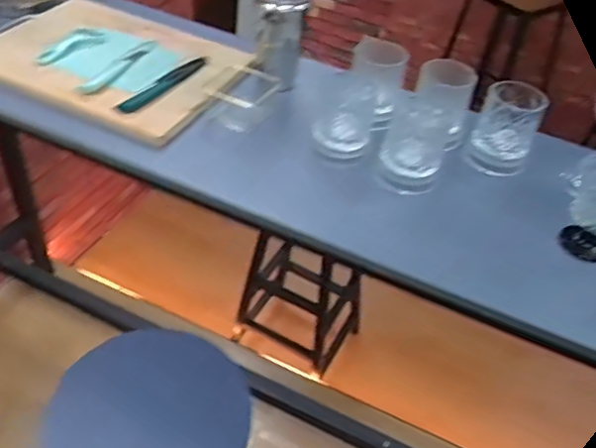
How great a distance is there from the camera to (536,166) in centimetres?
84.2

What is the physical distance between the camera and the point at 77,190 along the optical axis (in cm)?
182.7

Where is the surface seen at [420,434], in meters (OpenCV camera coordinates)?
(0.318, 0.547, 1.577)

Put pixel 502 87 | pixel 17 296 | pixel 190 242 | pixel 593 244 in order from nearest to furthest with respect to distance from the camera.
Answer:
1. pixel 593 244
2. pixel 502 87
3. pixel 17 296
4. pixel 190 242

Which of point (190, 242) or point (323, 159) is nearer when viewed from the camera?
point (323, 159)

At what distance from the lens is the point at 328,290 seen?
71.51 inches

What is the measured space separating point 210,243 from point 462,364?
85.8 cm

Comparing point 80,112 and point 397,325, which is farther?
point 397,325

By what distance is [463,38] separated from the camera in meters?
2.763

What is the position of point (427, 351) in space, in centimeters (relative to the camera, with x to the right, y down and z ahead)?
(39.9, 39.2, 187.0)

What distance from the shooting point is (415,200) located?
0.814 meters

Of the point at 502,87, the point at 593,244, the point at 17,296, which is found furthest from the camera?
the point at 17,296

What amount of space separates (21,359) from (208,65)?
42.21 inches

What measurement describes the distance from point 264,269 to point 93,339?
551mm

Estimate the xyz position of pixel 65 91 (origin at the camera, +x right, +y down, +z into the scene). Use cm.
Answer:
(-32.6, -18.5, 85.0)

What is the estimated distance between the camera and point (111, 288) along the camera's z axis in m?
1.778

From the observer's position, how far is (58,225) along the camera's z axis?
1903 mm

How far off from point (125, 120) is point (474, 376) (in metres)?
1.438

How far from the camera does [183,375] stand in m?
0.933

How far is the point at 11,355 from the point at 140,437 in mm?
916

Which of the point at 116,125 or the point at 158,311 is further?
the point at 158,311

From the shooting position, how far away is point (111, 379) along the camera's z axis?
0.886 meters

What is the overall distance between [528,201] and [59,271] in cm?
138.3
